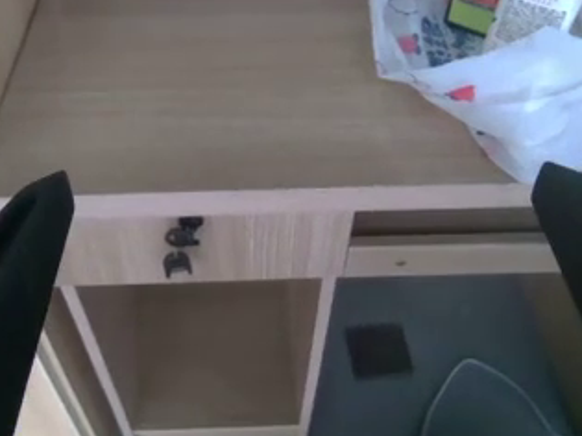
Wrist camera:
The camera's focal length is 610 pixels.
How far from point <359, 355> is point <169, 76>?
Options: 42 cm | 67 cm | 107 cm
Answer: 67 cm
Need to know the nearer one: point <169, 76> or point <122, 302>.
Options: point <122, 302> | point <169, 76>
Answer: point <169, 76>
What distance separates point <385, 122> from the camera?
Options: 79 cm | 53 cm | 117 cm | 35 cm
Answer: 53 cm
